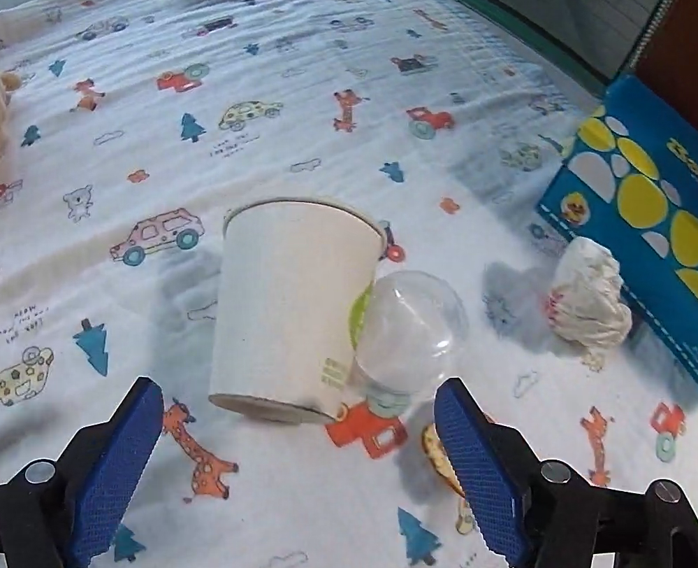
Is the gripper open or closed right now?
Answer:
The gripper is open.
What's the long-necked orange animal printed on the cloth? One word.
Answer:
Giraffe
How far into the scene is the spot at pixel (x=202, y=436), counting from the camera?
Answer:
18.0 cm
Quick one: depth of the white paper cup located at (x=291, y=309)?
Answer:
16.1 cm
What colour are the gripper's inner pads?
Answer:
Dark blue
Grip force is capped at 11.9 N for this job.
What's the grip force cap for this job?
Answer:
The grip force cap is 11.9 N.
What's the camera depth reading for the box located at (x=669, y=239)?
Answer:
21.1 cm
